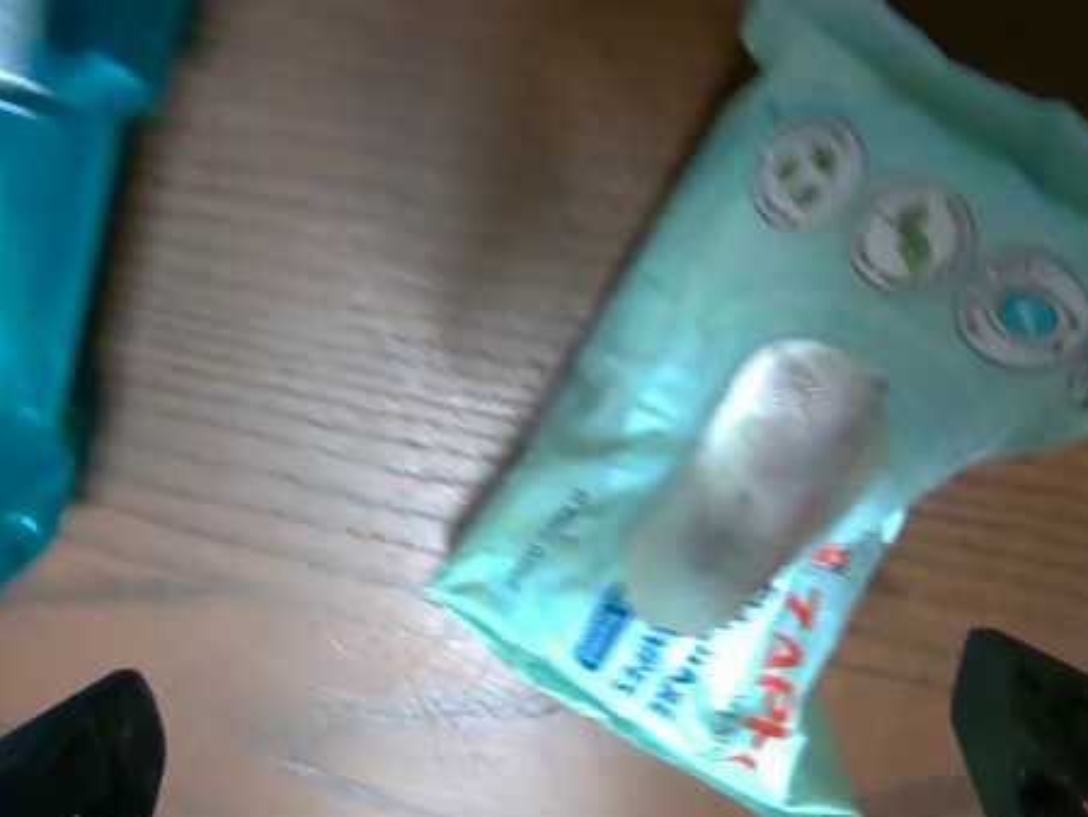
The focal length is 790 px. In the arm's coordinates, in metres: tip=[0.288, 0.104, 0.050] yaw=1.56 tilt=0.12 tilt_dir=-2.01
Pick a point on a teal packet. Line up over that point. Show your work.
Teal packet: at (924, 299)
Going straight down, the gripper lands at: (571, 496)
Error right in the image ≈ 0.046 m
Error up in the image ≈ 0.046 m
Image right, in the arm's axes = (cos(yaw), sin(yaw)) = (cos(1.56), sin(1.56)) = (0.011, 1.000)
Image up, in the arm's axes = (-sin(yaw), cos(yaw)) = (-1.000, 0.011)
Move = error right · image right + error up · image up = 0.046 · (0.011, 1.000) + 0.046 · (-1.000, 0.011) = (-0.045, 0.047) m
Goal = tip + move = (0.288, 0.104) + (-0.045, 0.047) = (0.243, 0.151) m
Distance to move = √((-0.045)² + 0.047²) = 0.065 m
Lined up before the move (within 0.02 m)? 0.065 ≥ 0.02, so no
